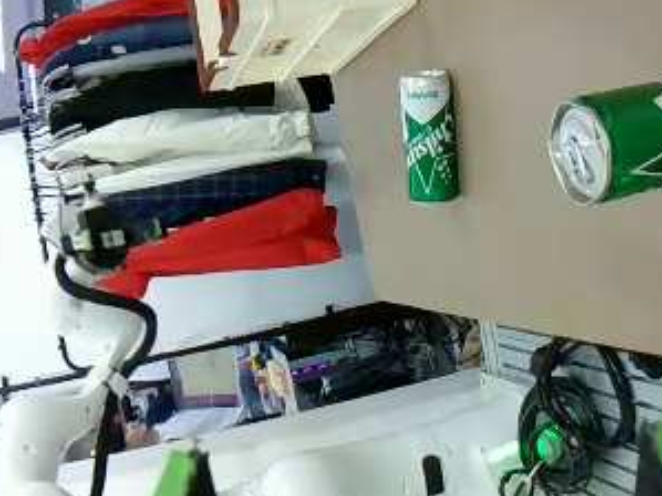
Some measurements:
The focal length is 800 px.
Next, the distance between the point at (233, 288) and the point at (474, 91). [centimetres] 214.6 cm
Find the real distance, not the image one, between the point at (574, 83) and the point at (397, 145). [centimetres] 42.8 cm
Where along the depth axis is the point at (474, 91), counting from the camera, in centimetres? 75.1 cm
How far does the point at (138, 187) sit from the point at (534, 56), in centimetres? 169.9 cm
